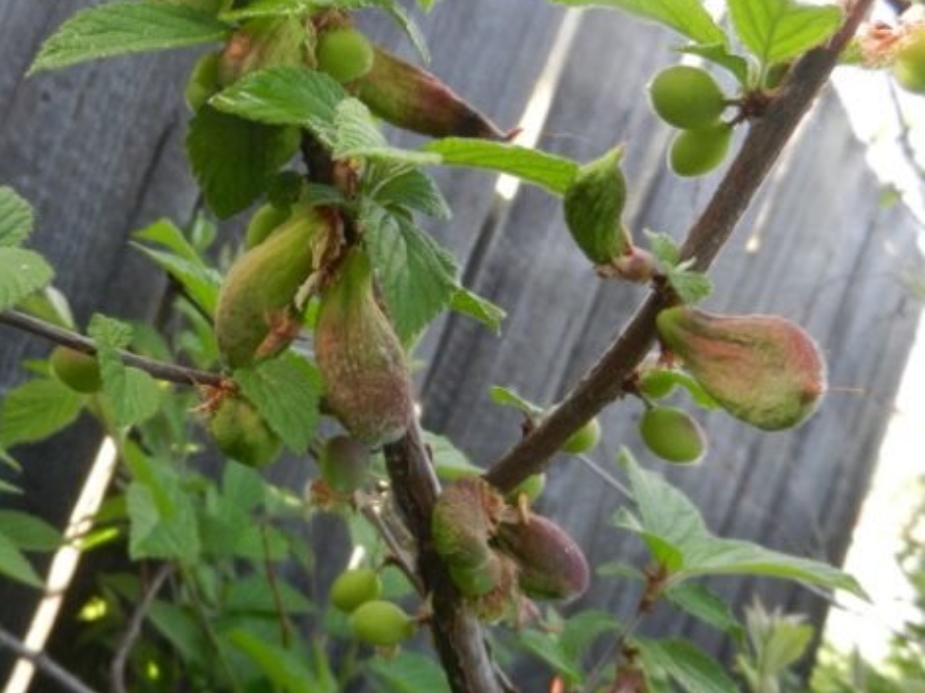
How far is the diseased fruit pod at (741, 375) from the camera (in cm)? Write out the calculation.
Edges: (660, 340), (824, 357)
Actual size ≈ 2.3 cm
Size in pixels = √((824 - 660)² + (357 - 340)²) = 165 px
Focal length ≈ 2030 px
Distance = focal length · actual size / size in pixels = 2030 · 2.3 / 165 = 28.3 cm
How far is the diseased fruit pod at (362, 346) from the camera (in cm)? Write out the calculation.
Edges: (343, 255), (390, 443)
Actual size ≈ 2.7 cm
Size in pixels = √((390 - 343)² + (443 - 255)²) = 194 px
Distance = focal length · actual size / size in pixels = 2030 · 2.7 / 194 = 28.3 cm
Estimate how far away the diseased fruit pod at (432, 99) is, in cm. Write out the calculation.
Edges: (374, 63), (508, 138)
Actual size ≈ 2.3 cm
Size in pixels = √((508 - 374)² + (138 - 63)²) = 154 px
Distance = focal length · actual size / size in pixels = 2030 · 2.3 / 154 = 30.3 cm
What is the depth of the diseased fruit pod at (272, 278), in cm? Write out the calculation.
Edges: (299, 209), (247, 366)
Actual size ≈ 2.3 cm
Size in pixels = √((299 - 247)² + (366 - 209)²) = 165 px
Distance = focal length · actual size / size in pixels = 2030 · 2.3 / 165 = 28.3 cm
